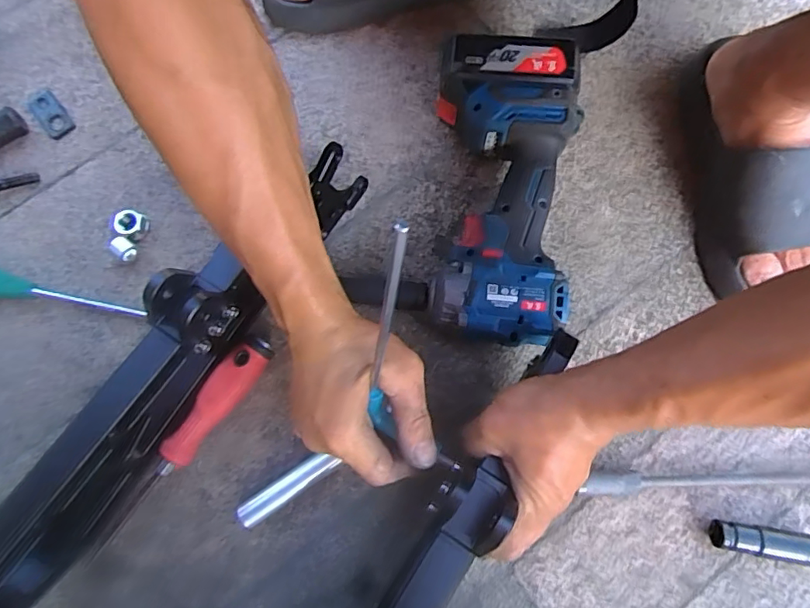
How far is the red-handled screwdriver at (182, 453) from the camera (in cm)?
43.0
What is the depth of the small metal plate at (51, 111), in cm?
52.5
